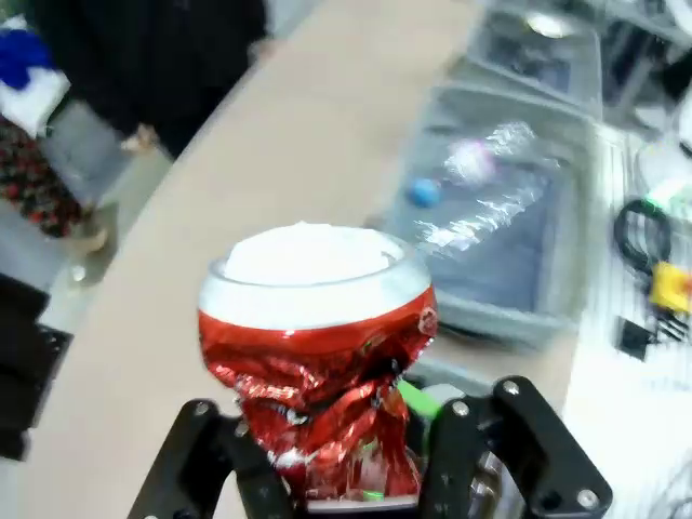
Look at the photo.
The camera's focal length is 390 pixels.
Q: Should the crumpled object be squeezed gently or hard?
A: Gently
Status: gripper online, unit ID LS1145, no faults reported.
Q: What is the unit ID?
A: The unit ID is LS1145.
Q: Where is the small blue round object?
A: It is in the grey bin, next to some clear plastic.
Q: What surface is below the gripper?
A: It is a light beige tabletop.
Q: camera to the red can at <315, 346> longer than camera to the point at <111, 163>? Write 1 for yes and 0 for no.
A: 0
